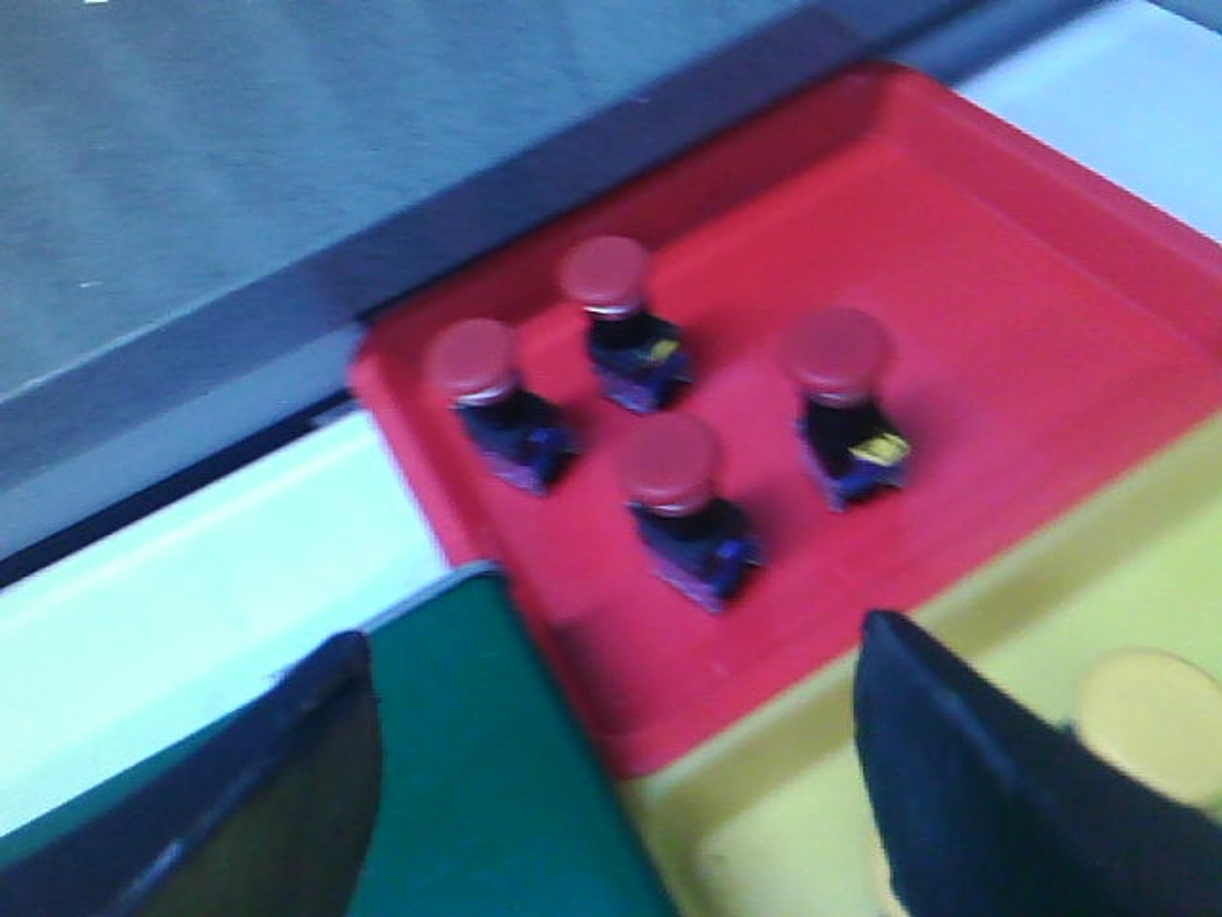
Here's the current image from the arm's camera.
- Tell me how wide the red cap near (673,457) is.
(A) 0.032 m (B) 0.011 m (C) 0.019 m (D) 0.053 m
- A
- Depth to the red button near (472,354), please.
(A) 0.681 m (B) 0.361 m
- B
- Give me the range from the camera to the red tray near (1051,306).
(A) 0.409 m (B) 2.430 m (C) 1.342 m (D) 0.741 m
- A
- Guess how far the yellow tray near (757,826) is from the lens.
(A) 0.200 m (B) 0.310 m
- B
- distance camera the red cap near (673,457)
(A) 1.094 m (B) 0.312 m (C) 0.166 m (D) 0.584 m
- B
